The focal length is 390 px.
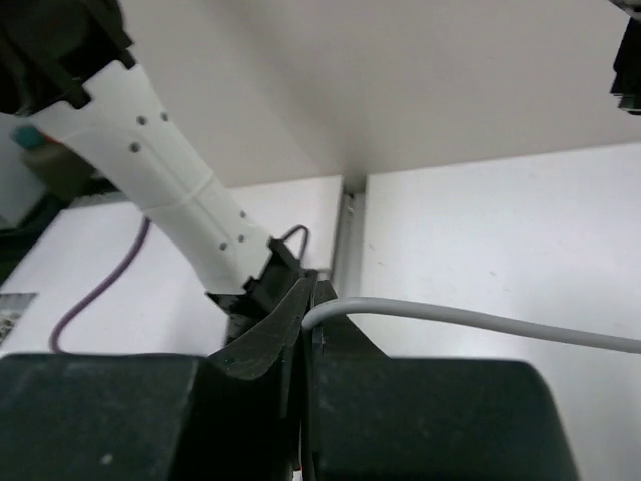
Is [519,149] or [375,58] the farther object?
[519,149]

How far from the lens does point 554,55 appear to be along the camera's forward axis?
1.590 ft

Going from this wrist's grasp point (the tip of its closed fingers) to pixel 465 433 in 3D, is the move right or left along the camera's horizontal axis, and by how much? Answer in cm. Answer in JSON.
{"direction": "right", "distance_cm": 1.6}

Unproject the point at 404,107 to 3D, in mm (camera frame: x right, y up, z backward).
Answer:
(105, 183, -552)

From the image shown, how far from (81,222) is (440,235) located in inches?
27.08

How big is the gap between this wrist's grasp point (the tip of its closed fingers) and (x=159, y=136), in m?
0.191

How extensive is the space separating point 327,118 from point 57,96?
0.398 m

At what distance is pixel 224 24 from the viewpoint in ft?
1.589

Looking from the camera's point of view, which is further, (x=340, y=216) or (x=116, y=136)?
(x=340, y=216)

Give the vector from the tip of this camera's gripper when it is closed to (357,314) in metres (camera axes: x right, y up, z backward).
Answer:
(0.039, -0.074, -0.328)

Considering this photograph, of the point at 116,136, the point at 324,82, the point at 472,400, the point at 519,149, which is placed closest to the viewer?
the point at 472,400

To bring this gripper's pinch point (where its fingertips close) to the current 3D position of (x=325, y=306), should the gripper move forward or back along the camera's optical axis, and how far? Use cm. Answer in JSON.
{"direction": "back", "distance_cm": 3.9}

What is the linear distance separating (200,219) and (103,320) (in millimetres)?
384

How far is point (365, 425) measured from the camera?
30 mm

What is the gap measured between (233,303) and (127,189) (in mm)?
137

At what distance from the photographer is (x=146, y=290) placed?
598mm

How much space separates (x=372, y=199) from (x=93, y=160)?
1.346 feet

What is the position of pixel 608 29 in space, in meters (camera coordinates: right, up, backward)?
(0.327, 0.244, -0.456)

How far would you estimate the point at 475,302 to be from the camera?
45.0cm

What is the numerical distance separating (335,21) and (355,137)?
0.553 feet

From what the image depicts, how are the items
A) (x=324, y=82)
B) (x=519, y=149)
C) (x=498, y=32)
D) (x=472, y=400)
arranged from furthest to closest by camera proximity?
1. (x=519, y=149)
2. (x=324, y=82)
3. (x=498, y=32)
4. (x=472, y=400)

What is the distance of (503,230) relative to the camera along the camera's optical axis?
506mm

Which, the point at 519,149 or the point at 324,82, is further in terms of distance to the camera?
the point at 519,149

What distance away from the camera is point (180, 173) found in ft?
0.949

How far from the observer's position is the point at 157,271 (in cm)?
62.0

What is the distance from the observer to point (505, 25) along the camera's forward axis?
465 mm

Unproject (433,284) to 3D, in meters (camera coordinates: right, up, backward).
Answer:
(0.126, -0.057, -0.479)
